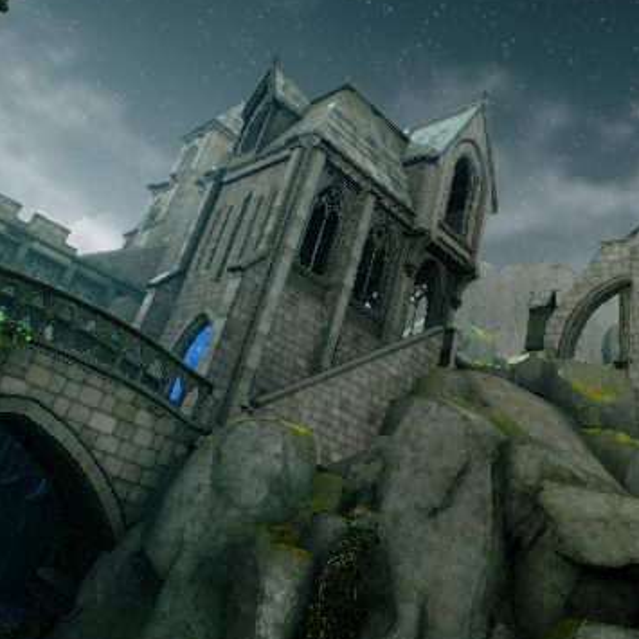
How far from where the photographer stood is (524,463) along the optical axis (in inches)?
509

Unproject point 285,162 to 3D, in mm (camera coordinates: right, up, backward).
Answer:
(-1495, 6862, -24139)

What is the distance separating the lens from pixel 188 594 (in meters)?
12.8

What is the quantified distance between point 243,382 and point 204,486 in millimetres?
6120

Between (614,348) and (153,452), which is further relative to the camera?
(614,348)

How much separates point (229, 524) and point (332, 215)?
18244mm

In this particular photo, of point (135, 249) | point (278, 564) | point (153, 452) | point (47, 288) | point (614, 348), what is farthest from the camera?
point (614, 348)

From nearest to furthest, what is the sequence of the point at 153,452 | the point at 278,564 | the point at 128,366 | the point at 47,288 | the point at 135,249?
1. the point at 278,564
2. the point at 47,288
3. the point at 153,452
4. the point at 128,366
5. the point at 135,249

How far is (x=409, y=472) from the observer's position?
44.7 ft

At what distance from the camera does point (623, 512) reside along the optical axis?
446 inches

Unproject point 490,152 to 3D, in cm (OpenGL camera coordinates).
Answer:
(918, 911, -3005)

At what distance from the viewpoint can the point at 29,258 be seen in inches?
1301

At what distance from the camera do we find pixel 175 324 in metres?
25.0

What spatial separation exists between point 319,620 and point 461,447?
4492mm

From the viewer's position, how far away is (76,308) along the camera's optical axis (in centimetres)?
1381

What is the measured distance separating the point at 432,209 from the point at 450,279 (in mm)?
4129

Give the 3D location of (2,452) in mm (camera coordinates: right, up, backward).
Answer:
(-13130, -5297, -24783)

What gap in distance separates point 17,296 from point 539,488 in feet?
39.0

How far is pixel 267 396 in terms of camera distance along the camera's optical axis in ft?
59.2

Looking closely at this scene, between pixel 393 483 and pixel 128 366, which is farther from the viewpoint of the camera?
pixel 128 366

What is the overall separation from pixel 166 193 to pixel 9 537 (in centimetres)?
3002

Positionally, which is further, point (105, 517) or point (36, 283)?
point (105, 517)

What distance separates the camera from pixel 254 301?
20632mm
